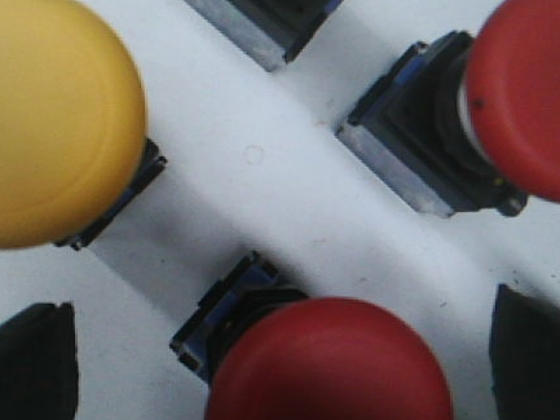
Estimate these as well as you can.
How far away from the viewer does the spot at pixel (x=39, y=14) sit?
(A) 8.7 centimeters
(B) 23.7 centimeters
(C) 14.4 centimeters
A
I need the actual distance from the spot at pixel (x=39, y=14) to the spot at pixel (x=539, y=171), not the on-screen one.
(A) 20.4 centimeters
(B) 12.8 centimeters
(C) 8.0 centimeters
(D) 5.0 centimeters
C
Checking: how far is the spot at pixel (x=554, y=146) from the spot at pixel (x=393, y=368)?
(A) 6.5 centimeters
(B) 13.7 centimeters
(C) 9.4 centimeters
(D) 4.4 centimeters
D
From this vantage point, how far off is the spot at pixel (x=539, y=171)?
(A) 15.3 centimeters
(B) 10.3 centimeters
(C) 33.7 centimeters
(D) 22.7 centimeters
B
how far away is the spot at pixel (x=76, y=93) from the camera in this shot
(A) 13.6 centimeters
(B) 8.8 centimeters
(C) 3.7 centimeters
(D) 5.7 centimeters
B
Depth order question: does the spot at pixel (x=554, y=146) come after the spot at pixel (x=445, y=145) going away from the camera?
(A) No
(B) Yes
A
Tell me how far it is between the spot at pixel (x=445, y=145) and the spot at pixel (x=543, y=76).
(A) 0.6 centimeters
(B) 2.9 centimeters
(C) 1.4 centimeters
B
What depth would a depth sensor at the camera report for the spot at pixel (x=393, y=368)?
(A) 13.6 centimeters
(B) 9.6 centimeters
B
